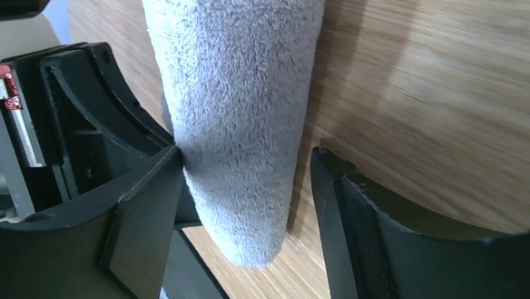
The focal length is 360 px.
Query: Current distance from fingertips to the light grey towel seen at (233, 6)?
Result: 6.9 centimetres
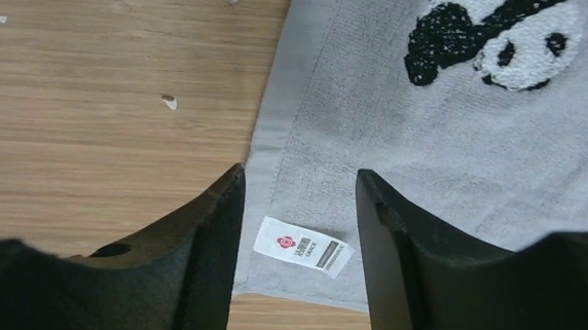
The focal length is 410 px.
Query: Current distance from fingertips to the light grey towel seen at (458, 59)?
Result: 7.4 centimetres
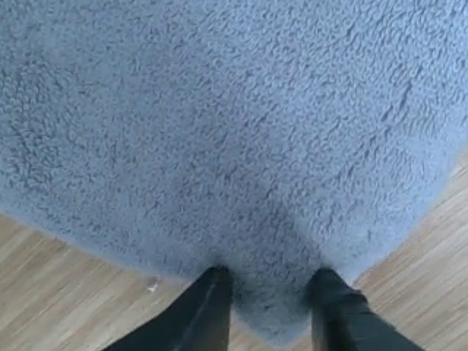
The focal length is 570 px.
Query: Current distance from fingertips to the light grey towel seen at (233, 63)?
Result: 5.5 centimetres
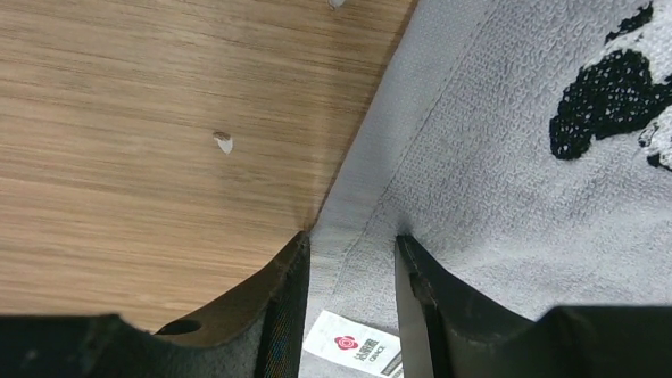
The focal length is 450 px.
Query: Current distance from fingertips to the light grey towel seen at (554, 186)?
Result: 6.6 centimetres
